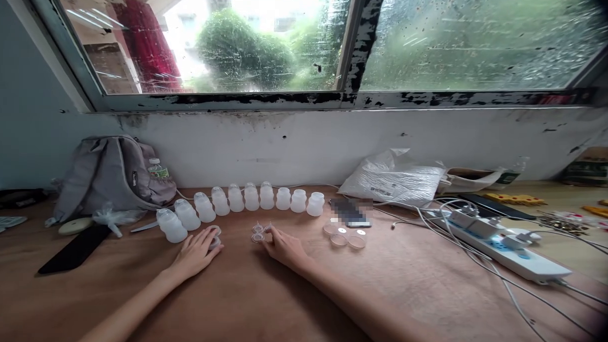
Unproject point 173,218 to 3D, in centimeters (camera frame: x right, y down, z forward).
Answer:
(-33.5, 16.6, 34.0)

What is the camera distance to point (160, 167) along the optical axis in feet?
1.557

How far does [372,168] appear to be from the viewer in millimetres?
739

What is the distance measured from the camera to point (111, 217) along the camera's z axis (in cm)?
36.2

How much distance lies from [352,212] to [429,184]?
0.964 feet

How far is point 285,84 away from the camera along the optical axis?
5823 mm

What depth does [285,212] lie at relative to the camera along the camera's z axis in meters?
0.556

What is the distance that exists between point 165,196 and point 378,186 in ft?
2.659

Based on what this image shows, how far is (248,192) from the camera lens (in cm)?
50.5

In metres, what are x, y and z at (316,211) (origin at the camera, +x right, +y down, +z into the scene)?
(0.036, 0.177, 0.539)

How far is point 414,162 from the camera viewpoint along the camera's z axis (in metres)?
0.838

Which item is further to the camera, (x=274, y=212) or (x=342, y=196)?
(x=342, y=196)

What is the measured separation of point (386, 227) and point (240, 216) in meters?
0.458

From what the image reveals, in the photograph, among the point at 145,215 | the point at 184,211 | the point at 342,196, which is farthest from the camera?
the point at 342,196

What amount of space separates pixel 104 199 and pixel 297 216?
680 mm

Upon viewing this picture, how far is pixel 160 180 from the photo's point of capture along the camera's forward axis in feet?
1.562

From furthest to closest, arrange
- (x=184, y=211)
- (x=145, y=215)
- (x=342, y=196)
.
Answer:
1. (x=342, y=196)
2. (x=145, y=215)
3. (x=184, y=211)

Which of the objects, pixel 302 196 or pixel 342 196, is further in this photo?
pixel 342 196

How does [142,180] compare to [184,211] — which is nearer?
[184,211]

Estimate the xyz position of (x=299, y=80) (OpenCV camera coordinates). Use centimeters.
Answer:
(-19.5, -404.9, 558.0)

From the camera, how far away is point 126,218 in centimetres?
38.9

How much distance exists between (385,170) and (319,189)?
291 millimetres

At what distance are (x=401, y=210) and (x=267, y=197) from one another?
48.1cm
